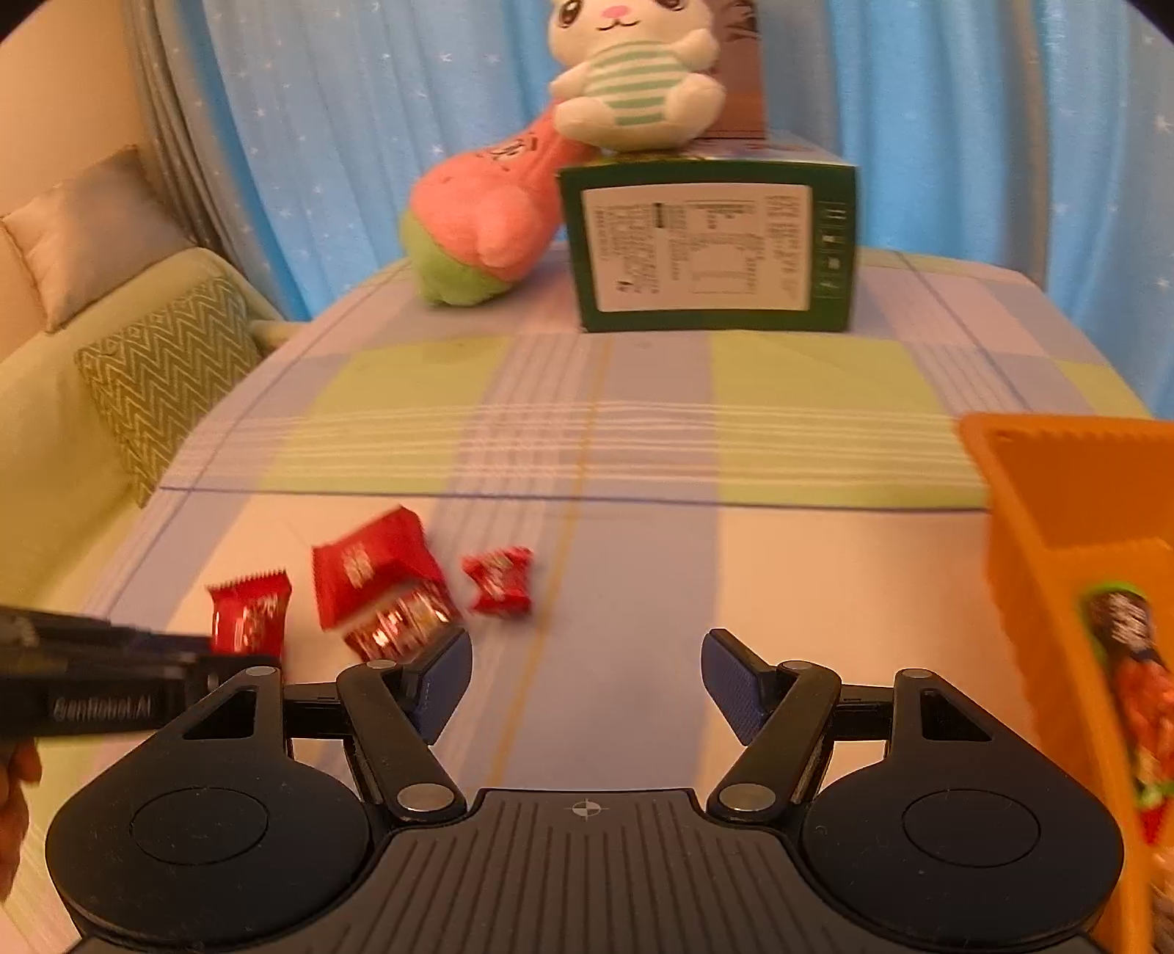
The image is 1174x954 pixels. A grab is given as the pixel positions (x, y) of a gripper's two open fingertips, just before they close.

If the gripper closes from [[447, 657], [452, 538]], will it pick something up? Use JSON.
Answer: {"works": false, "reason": "slips"}

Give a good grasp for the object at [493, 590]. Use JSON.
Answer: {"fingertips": [[497, 653], [503, 531]]}

